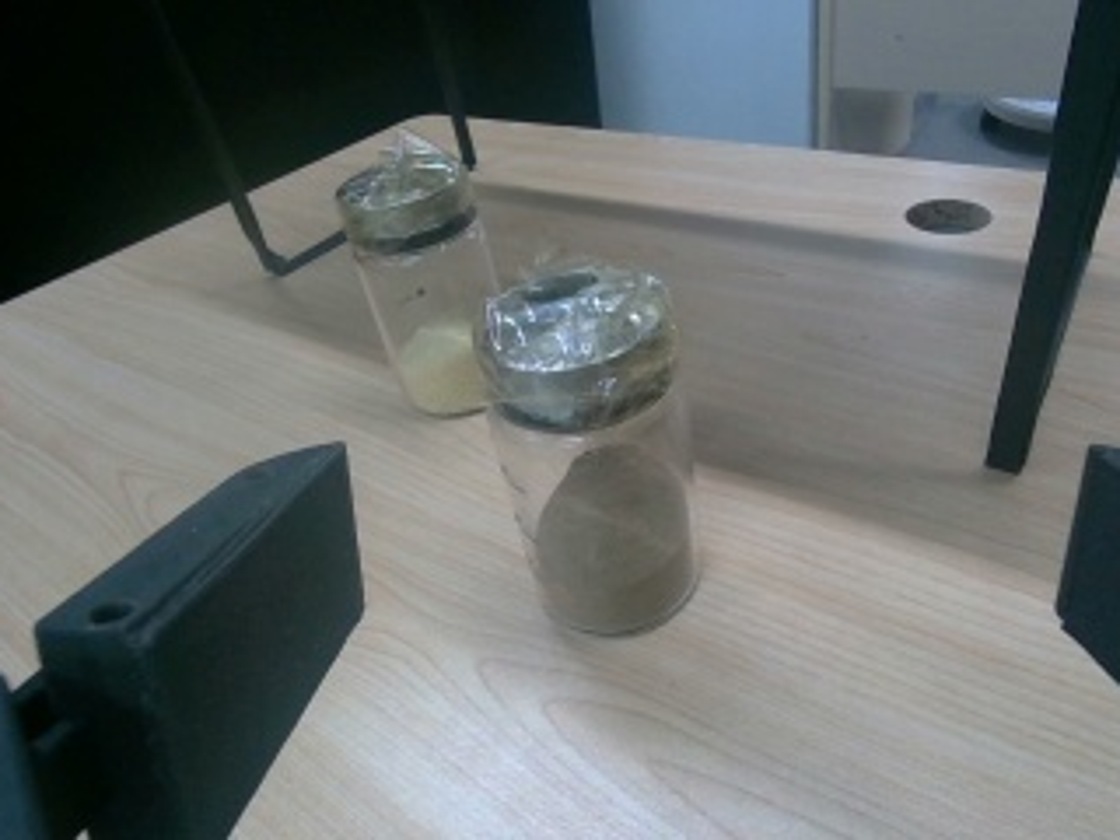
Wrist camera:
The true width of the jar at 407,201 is 0.07m.
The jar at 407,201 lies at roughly 0.39m from the camera.
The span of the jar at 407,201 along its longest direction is 0.16m.
